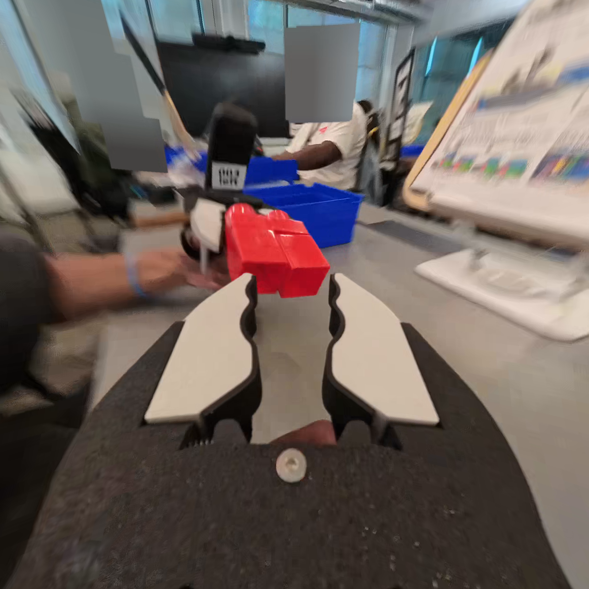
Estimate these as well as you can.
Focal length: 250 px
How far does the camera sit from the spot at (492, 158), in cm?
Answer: 31.9 centimetres
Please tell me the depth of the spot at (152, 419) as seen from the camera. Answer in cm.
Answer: 6.1 centimetres
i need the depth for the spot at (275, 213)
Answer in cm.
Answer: 20.2 centimetres
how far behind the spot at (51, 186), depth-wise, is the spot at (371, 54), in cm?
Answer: 114.0 centimetres
